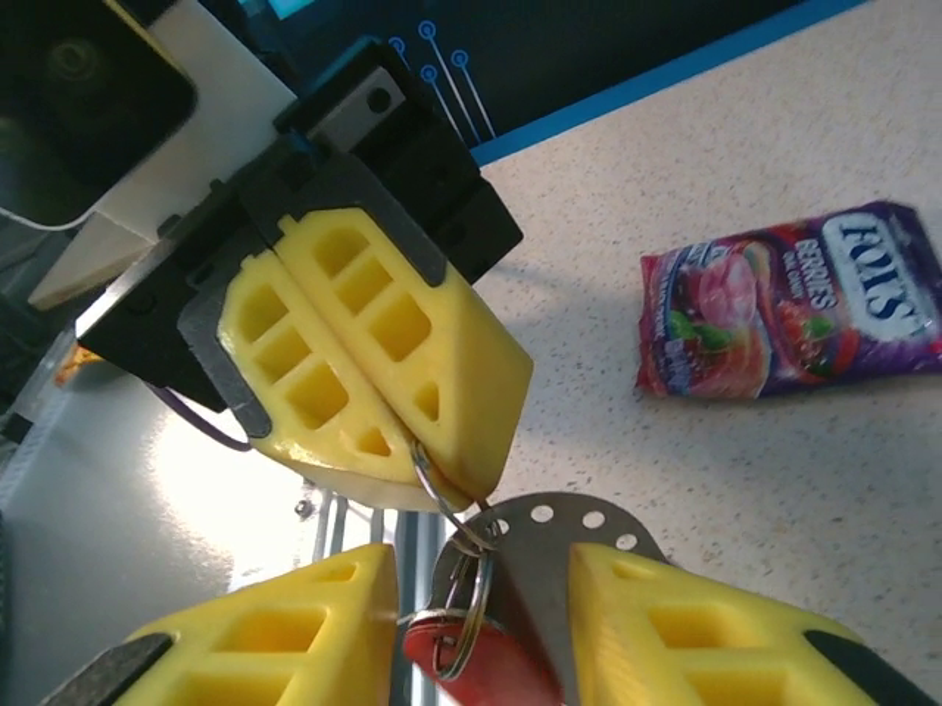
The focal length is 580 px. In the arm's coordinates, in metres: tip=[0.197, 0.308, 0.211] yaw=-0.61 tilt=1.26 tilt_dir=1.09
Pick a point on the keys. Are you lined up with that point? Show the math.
Keys: at (468, 664)
Going straight down, the gripper lands at: (494, 586)
Error right in the image ≈ -0.010 m
Error up in the image ≈ -0.008 m
Image right, in the arm's axes = (cos(yaw), sin(yaw)) = (cos(-0.61), sin(-0.61)) = (0.820, -0.573)
Image up, in the arm's axes = (-sin(yaw), cos(yaw)) = (0.573, 0.820)
Move = error right × image right + error up × image up = -0.010 × (0.820, -0.573) + (-0.008) × (0.573, 0.820) = (-0.013, -0.001) m
New position = tip + move = (0.197, 0.308) + (-0.013, -0.001) = (0.184, 0.307) m
Distance to move = √((-0.013)² + (-0.001)²) = 0.013 m
Lined up (within 0.02 m)? 0.013 < 0.02, so yes
